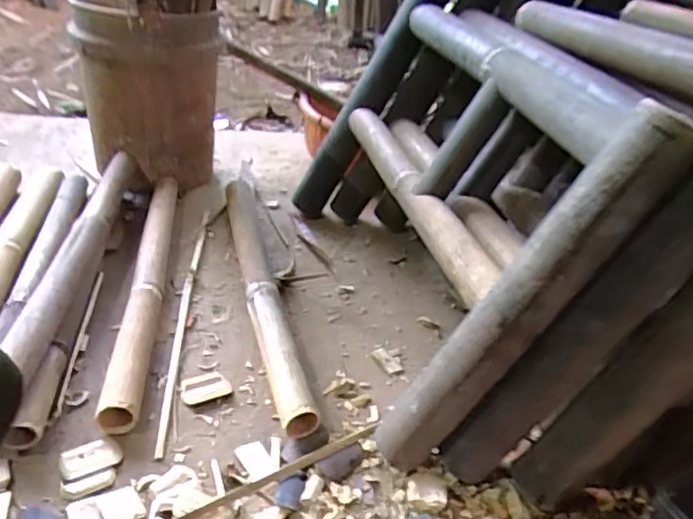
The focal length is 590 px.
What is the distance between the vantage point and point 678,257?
59.0 cm

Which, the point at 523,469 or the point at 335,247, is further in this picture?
the point at 335,247

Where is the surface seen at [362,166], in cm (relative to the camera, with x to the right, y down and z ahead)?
(3.1, -18.2, 115.7)

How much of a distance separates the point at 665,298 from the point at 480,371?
20.4cm

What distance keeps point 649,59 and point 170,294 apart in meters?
0.759

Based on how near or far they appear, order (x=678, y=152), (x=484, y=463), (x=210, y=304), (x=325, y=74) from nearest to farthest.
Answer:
(x=678, y=152) < (x=484, y=463) < (x=210, y=304) < (x=325, y=74)

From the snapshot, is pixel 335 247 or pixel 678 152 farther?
pixel 335 247

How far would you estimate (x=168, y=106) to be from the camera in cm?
121.2

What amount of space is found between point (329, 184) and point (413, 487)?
0.675 metres

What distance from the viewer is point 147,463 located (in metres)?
0.717

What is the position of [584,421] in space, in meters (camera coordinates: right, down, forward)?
(0.271, 0.184, 0.675)

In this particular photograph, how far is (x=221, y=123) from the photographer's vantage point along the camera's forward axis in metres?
2.120

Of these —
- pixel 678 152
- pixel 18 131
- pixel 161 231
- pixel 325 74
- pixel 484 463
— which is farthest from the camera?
pixel 325 74

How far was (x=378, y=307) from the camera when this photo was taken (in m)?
1.007

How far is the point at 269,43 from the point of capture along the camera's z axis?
8.896 feet

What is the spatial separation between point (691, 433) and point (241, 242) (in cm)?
76.9

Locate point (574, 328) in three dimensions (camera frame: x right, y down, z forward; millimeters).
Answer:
(241, 73, 627)

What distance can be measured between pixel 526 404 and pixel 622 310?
15.4 centimetres

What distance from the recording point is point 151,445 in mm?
737

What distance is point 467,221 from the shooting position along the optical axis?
829 millimetres

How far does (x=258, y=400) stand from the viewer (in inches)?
32.08

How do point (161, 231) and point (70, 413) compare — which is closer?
point (70, 413)

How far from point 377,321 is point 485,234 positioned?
0.864 feet
